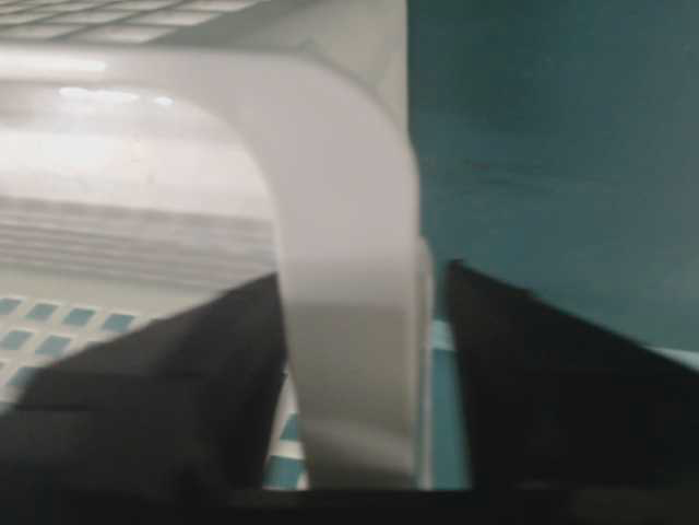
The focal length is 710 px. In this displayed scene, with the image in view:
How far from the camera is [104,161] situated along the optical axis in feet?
0.74

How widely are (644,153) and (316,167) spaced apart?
0.453 feet

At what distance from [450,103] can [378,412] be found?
0.12m

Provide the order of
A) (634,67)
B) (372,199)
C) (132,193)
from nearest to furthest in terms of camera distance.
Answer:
(372,199)
(634,67)
(132,193)

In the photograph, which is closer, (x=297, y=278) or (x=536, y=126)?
(x=297, y=278)

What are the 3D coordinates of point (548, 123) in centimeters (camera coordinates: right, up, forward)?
(5.4, 4.0, 18.9)

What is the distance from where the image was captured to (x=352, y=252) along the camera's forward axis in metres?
0.08

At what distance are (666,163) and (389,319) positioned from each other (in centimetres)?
13.2

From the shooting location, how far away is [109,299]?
0.799ft

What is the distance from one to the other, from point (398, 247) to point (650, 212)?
14.0 cm

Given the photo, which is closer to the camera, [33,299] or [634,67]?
[634,67]

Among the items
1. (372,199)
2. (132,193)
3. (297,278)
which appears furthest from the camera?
(132,193)

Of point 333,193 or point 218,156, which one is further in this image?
point 218,156

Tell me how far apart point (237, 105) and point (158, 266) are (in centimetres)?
17.4

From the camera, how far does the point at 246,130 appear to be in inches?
3.36

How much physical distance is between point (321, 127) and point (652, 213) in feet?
0.46

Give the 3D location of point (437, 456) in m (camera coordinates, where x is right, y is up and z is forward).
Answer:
(0.038, -0.075, 0.290)

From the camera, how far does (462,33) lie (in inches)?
7.16

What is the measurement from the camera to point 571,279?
21.5 cm

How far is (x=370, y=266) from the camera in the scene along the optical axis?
8.4 cm

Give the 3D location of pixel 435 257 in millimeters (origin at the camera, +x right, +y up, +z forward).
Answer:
(28, 5, 222)

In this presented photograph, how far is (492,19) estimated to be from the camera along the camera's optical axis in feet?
0.58

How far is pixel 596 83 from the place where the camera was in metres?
0.18
